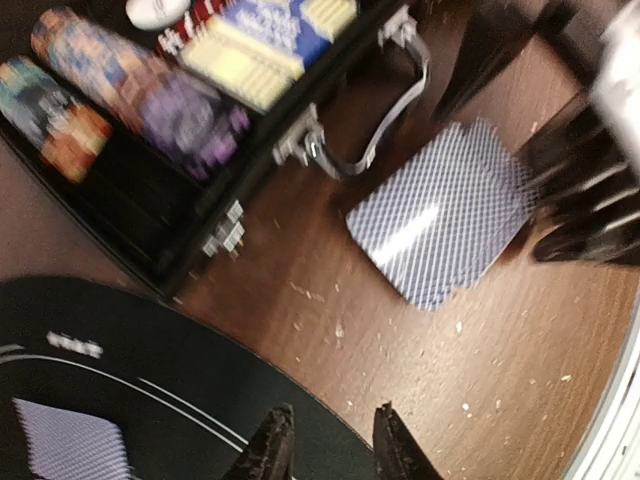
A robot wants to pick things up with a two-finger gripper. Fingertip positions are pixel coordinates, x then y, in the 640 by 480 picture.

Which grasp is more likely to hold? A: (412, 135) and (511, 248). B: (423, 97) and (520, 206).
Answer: A

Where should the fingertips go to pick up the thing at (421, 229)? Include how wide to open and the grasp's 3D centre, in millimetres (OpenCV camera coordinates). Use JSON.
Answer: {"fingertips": [[424, 126], [502, 259]], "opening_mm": 90, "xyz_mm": [78, -33, 181]}

